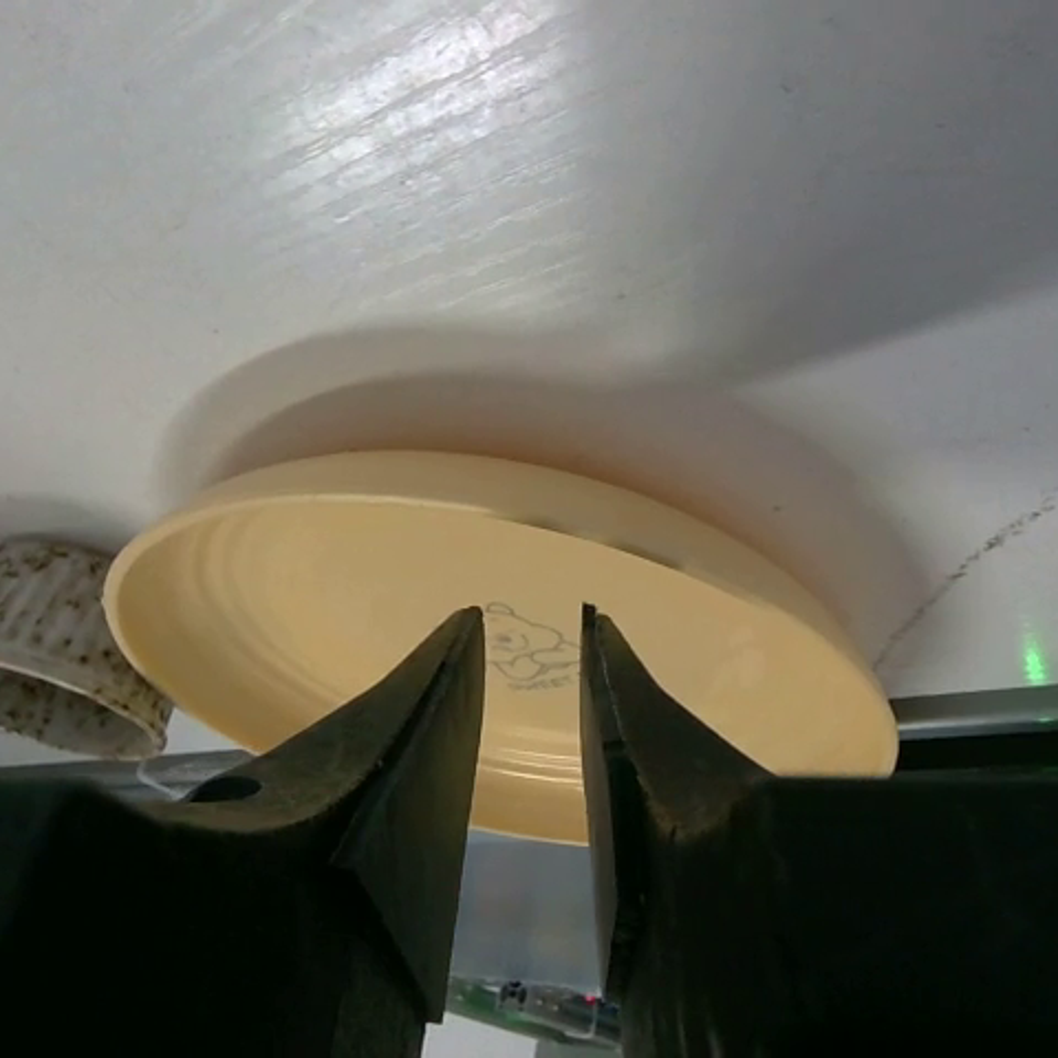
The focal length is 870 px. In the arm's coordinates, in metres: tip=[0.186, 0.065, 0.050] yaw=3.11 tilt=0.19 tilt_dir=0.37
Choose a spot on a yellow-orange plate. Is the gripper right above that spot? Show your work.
Yellow-orange plate: at (278, 596)
Going straight down, the gripper lands at: (571, 447)
Error right in the picture ~ -0.084 m
Error up in the picture ~ -0.078 m
Picture right, in the arm's axes = (cos(yaw), sin(yaw)) = (cos(3.11), sin(3.11)) = (-1.000, 0.032)
Picture up, in the arm's axes = (-sin(yaw), cos(yaw)) = (-0.032, -1.000)
Move = error right * picture right + error up * picture up = -0.084 * (-1.000, 0.032) + (-0.078) * (-0.032, -1.000) = (0.086, 0.075) m
Target = tip + move = (0.186, 0.065) + (0.086, 0.075) = (0.272, 0.140) m
Length of the move = sqrt(0.086**2 + 0.075**2) = 0.114 m
Lined up (within 0.02 m)? 0.114 >= 0.02, so no
